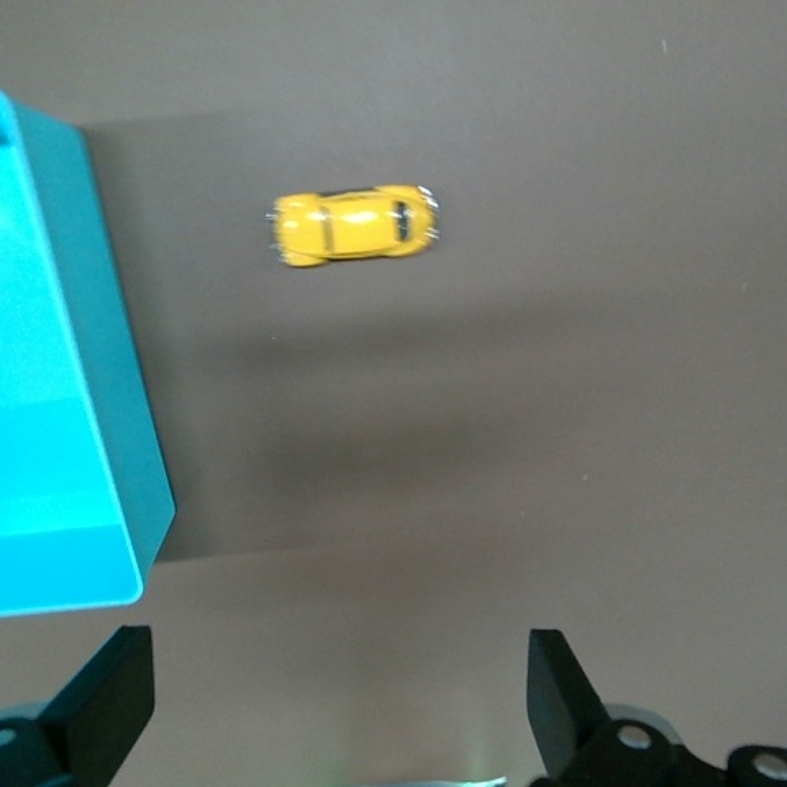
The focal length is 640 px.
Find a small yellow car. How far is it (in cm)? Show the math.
Position in the image: (322, 228)
Endpoints: (272, 233), (437, 216)
Apparent span = √((437 − 272)² + (233 − 216)²) = 166 px
Real span ≈ 11.4 cm
Depth = focal length × real span ÷ apparent span = 640 × 11.4 ÷ 166 = 44.0 cm
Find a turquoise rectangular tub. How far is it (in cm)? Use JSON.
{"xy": [12, 492], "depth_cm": 51.3}
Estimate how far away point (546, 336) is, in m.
0.475
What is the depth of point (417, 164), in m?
0.437
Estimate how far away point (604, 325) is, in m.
0.472
